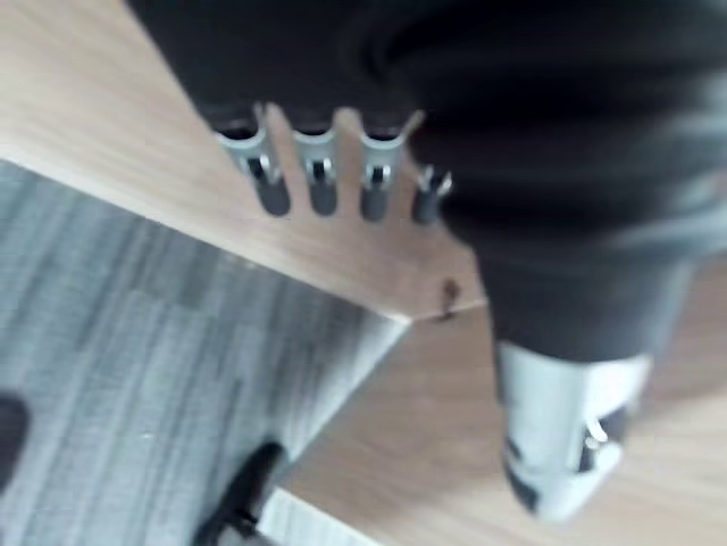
**Question:** Give me the depth of pixel x=240, y=431. Answer in a sentence.
**Answer:** In this image, the depth of pixel x=240, y=431 is roughly 0.552 m.

**Question:** Which has the lower depth value, pixel x=231, y=316 or pixel x=549, y=509? Answer in a sentence.
**Answer:** Between pixel x=231, y=316 and pixel x=549, y=509, the one that comes first in depth is pixel x=549, y=509.

**Question:** Which object lies further away from the lens, pixel x=92, y=438 or pixel x=218, y=474? Answer in a sentence.
**Answer:** Checking pixel x=92, y=438 against pixel x=218, y=474, the farther from the camera turns out to be pixel x=218, y=474.

**Question:** how far apart pixel x=307, y=152 and pixel x=454, y=251
Answer in a sentence.
**Answer:** From pixel x=307, y=152 to pixel x=454, y=251 it is 0.624 m.

**Question:** depth from camera for pixel x=307, y=152
Answer in a sentence.
**Answer:** The camera is separated from pixel x=307, y=152 by 0.113 m.

**Question:** Estimate how far pixel x=231, y=316 lies from pixel x=218, y=474 in the physical scene. Answer in a sentence.
**Answer:** The segment joining pixel x=218, y=474 and pixel x=231, y=316 has a length of 0.241 m.

